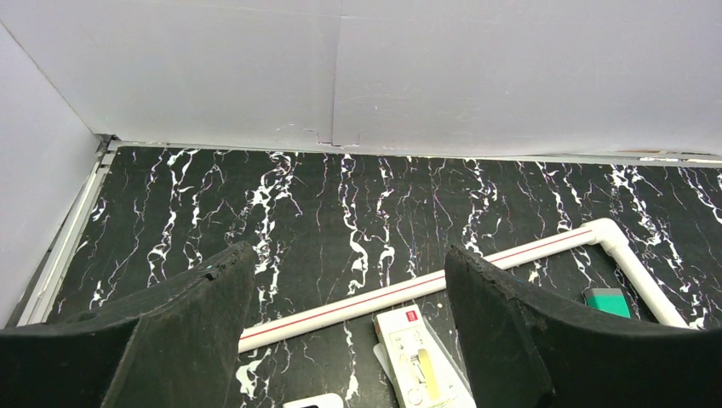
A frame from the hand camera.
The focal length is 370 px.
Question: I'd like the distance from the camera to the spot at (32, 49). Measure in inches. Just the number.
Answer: 18.5

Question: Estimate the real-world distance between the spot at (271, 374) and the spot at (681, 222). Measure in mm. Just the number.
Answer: 669

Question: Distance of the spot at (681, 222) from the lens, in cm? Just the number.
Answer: 58.7

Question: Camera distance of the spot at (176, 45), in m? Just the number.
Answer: 0.463

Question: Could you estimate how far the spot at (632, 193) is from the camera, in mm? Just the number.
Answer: 613

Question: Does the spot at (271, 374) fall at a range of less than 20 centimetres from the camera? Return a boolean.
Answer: false

